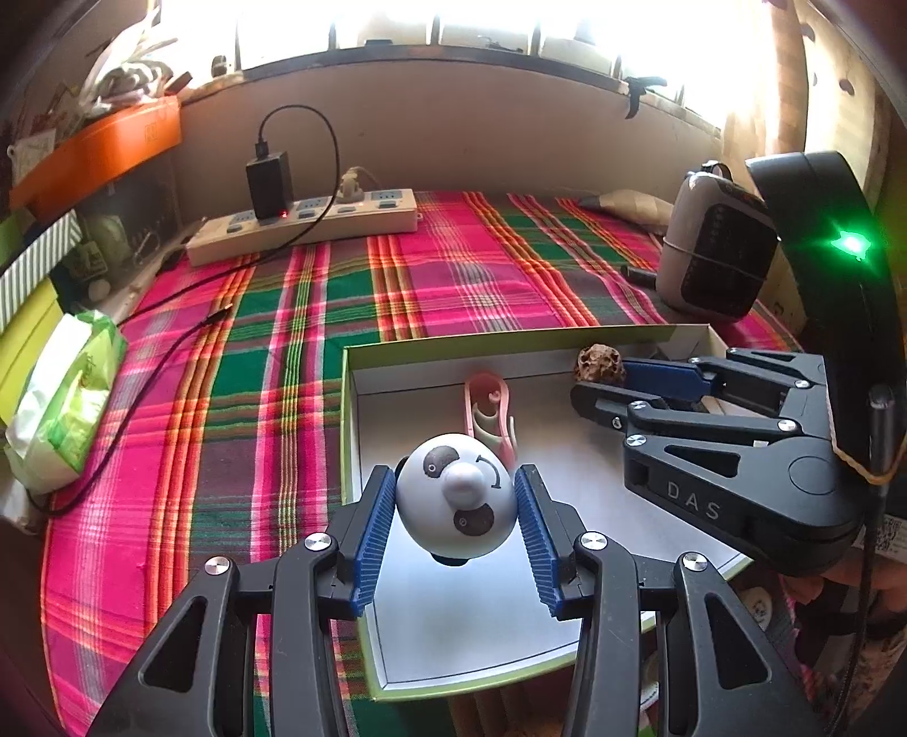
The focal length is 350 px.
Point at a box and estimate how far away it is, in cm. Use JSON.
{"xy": [439, 630], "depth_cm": 11.0}
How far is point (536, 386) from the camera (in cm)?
19.5
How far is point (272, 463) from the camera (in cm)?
15.4
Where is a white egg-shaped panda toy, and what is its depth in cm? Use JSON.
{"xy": [454, 490], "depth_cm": 10.4}
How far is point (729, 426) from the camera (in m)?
0.091
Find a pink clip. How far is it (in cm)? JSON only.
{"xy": [489, 423], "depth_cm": 16.1}
